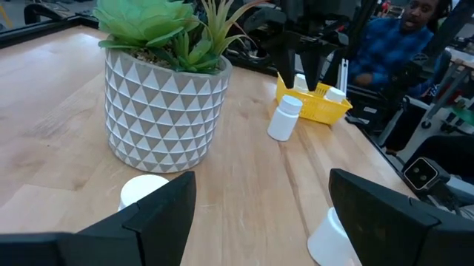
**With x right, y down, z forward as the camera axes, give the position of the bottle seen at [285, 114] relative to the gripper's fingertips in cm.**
6.6, -5.3, 28.1

